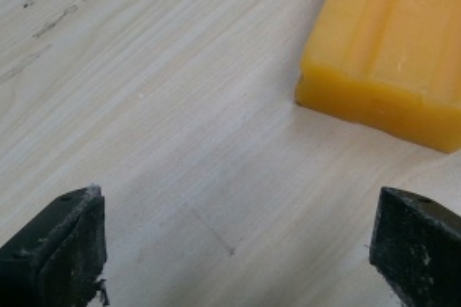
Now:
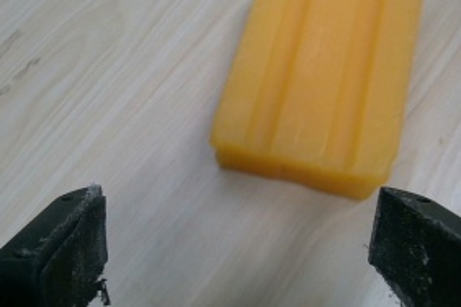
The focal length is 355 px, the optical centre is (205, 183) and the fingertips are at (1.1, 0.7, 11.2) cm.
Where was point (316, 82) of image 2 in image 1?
[423, 13]
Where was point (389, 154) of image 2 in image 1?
out of view
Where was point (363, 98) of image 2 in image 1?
out of view
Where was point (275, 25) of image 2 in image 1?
out of view
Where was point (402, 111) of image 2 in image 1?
out of view
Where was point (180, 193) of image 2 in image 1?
[251, 125]
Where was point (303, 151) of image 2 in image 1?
[406, 79]
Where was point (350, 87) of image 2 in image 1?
out of view
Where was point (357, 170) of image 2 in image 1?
out of view
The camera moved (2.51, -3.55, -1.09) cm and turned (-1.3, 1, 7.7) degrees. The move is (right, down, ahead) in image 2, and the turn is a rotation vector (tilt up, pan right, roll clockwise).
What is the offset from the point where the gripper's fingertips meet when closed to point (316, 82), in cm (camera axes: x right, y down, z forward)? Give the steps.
Same point in image 1: (423, 13)
Lens distortion: small
With the camera's turn undone = (423, 13) rotated by (1.3, -1, -7.7) degrees = (392, -23)
Shift in y = -23 - 82 = -105 px
Pixels from centre = -23 - 183 = -206 px
Depth = (focal length * move down - pixels from centre * move ahead) / shift = (355 * (-3.55) - (-206) * (-1.09)) / (-105) = (-1260.25 - 224.54) / (-105) = -1484.79 / (-105) = 14.1 cm
Right of the camera = (x - centre x) * depth / focal length = (316 - 205) * 14.1 / 355 = 4.4 cm
Down from the camera = (y - centre y) * depth / focal length = (82 - 183) * 14.1 / 355 = -4.0 cm
From the fingertips = (right, down, depth) - fingertips = (4.4, -4.0, 14.1) - (1.1, 0.7, 11.2) = (3.3, -4.7, 2.9) cm
Between the fingers? no
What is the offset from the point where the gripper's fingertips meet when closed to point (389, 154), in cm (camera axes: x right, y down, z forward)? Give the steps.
Same point in image 1: out of view, so can't triangulate
Depth by eye: about 12.9 cm
Right of the camera = (x - centre x) * depth / focal length = (389 - 205) * 12.9 / 355 = 6.7 cm
Down from the camera = (y - centre y) * depth / focal length = (154 - 183) * 12.9 / 355 = -1.1 cm
From the fingertips = (right, down, depth) - fingertips = (6.7, -1.1, 12.9) - (1.1, 0.7, 11.2) = (5.6, -1.8, 1.7) cm
Between the fingers? no
